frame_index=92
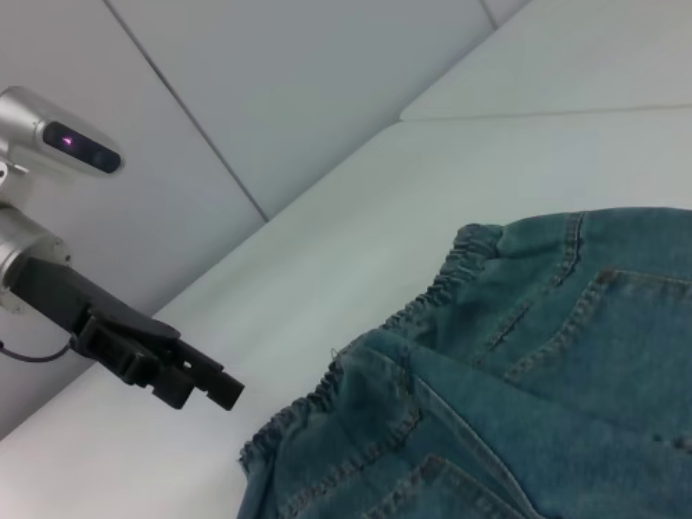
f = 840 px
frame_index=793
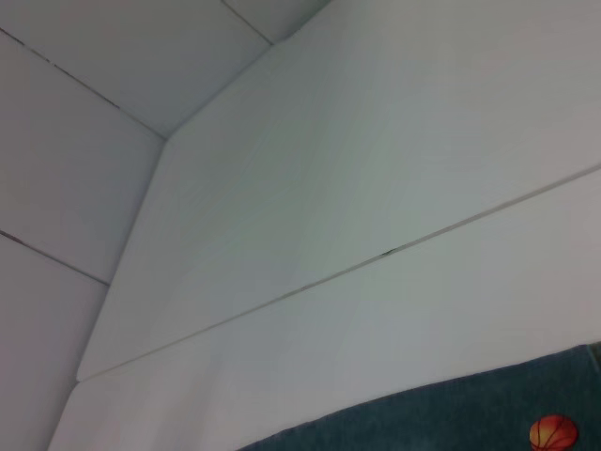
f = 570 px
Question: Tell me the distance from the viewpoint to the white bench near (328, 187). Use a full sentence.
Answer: The white bench near (328, 187) has a depth from the camera of 64.9cm.

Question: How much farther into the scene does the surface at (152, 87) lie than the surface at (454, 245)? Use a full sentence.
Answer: Taking the surface at (454, 245) as the reference, the surface at (152, 87) is farther away by 70.3cm.

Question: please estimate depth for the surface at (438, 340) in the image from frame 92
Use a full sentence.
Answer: The surface at (438, 340) in the image from frame 92 appears at a camera distance of 52.8cm.

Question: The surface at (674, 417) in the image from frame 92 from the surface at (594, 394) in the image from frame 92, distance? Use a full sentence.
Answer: The surface at (674, 417) in the image from frame 92 and the surface at (594, 394) in the image from frame 92 are 4.6cm apart.

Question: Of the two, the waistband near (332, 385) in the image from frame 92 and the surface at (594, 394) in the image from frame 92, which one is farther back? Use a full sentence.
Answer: Comparing the surface at (594, 394) in the image from frame 92 and the waistband near (332, 385) in the image from frame 92, the more distant object is the waistband near (332, 385) in the image from frame 92.

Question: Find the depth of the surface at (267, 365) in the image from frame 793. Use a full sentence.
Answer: The depth of the surface at (267, 365) in the image from frame 793 is 57.0cm.

